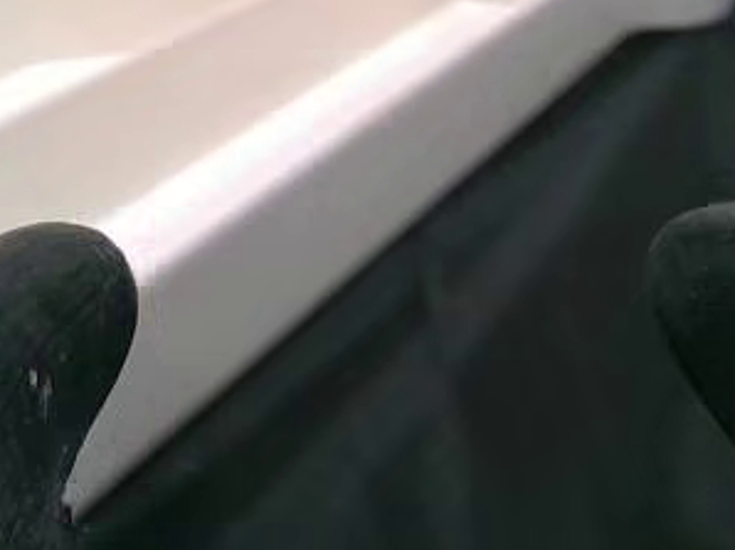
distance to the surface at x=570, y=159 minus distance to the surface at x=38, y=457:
17.0 cm
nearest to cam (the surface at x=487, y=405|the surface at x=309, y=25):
The surface at x=487, y=405
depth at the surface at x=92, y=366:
8.8 cm
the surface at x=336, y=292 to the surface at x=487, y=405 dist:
4.1 cm
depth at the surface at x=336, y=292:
20.4 cm
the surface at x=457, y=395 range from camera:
18.2 cm
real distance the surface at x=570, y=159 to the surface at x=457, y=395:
8.7 cm
